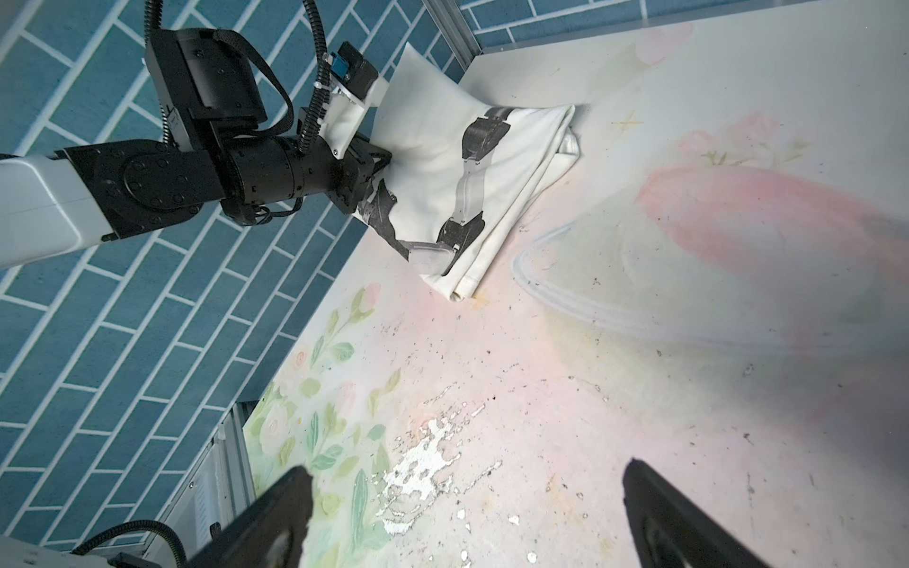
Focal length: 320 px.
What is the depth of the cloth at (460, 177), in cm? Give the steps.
True span ≈ 23.2 cm
Edge pixels: (423, 278), (488, 105)
Apparent span = √((488 - 423)² + (278 - 105)²) = 185 px
Depth = focal length · true span / apparent span = 320 · 23.2 / 185 = 40.1 cm
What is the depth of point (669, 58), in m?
0.317
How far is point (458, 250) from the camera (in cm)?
36.8
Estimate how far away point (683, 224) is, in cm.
25.0
